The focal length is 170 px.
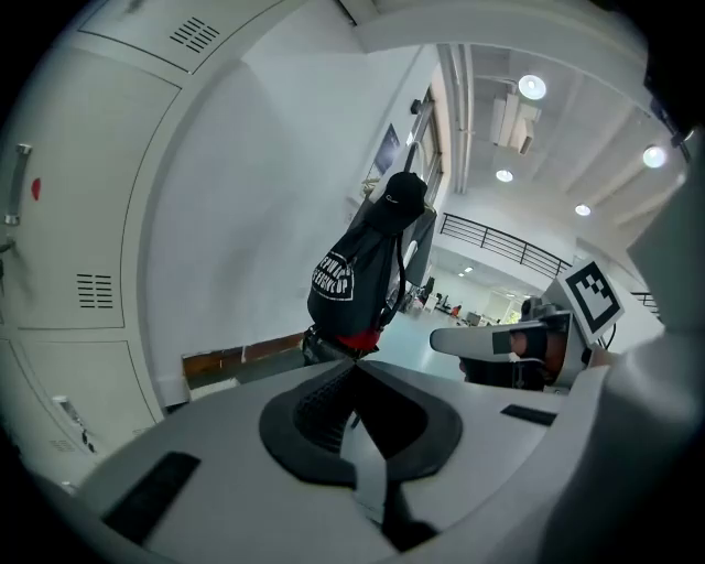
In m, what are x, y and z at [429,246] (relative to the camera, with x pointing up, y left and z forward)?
(0.207, -0.455, 0.934)

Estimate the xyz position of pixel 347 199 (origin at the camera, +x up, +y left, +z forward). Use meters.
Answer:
(0.616, 0.042, 1.191)

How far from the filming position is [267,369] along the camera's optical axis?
0.984 m

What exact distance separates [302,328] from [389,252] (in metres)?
1.106

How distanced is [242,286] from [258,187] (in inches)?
19.86

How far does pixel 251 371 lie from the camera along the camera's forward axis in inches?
35.48

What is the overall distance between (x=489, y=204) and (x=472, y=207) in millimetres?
637

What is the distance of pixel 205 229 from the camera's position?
0.537 metres

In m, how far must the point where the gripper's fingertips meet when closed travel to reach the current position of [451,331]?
0.087

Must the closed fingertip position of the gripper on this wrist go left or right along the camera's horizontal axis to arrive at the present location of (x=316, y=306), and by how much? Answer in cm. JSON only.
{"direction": "left", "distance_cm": 12.2}

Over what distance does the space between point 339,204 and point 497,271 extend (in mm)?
5874

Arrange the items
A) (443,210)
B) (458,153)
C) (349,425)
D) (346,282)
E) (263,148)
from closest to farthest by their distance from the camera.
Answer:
(346,282)
(263,148)
(349,425)
(458,153)
(443,210)

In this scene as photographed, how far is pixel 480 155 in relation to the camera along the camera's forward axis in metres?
3.625

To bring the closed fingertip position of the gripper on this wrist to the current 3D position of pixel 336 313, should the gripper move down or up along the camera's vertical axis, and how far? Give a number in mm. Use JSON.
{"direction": "down", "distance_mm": 44}

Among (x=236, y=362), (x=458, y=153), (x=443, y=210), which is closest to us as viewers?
(x=236, y=362)

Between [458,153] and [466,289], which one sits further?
[466,289]

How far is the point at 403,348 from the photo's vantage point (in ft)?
7.536

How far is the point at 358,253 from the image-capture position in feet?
1.606

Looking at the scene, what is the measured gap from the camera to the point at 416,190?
48.6cm

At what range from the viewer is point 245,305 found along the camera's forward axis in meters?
0.835

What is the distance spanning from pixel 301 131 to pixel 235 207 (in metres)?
0.519

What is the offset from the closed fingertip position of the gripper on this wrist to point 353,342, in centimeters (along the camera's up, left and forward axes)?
(-18.3, 0.8, 50.5)

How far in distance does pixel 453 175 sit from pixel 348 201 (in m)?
5.175

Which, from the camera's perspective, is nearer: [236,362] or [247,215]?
[247,215]

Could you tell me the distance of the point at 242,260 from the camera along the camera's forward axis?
0.735 meters

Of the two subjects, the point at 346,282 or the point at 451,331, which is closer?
the point at 451,331

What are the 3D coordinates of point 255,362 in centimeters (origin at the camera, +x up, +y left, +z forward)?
(-56.9, 67.6, 98.3)
